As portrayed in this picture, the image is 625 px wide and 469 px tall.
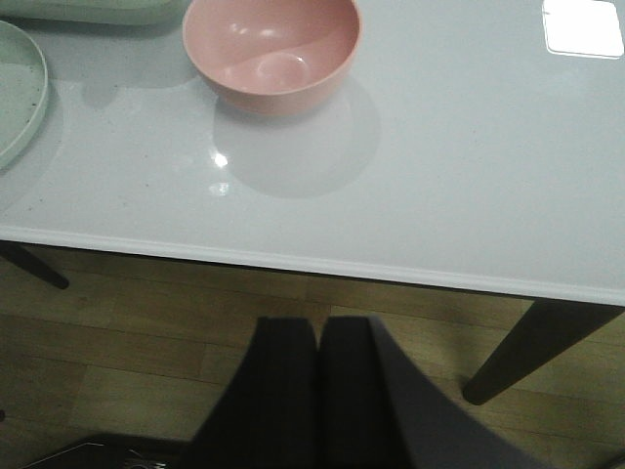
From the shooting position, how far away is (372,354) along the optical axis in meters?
0.09

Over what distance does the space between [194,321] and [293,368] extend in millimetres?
1076

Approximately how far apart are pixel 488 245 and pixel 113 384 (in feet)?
3.15

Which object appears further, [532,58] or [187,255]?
[532,58]

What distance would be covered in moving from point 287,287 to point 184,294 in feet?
0.81

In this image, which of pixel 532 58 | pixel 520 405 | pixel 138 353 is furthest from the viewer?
pixel 138 353

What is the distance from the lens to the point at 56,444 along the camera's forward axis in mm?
998

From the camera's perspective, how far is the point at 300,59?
408 mm

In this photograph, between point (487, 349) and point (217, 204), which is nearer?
point (217, 204)

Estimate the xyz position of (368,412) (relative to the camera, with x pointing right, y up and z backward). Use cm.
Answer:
(1.0, -3.1, -7.9)

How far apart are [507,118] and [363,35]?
0.15 m

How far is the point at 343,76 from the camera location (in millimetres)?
353

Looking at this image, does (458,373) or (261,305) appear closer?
(458,373)

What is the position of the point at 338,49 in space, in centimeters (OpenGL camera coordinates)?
(2.4, 14.2, -39.5)

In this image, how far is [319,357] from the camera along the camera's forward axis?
0.320 ft

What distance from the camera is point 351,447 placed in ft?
0.24

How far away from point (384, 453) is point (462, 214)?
301 mm

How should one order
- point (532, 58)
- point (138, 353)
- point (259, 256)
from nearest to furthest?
point (259, 256)
point (532, 58)
point (138, 353)

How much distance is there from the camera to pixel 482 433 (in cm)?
6.9

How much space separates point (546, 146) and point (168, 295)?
95.0 cm

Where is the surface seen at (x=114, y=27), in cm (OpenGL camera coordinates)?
(-17.6, 17.7, -43.9)

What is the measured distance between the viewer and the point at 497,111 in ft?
1.30

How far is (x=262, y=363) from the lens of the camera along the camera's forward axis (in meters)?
0.09
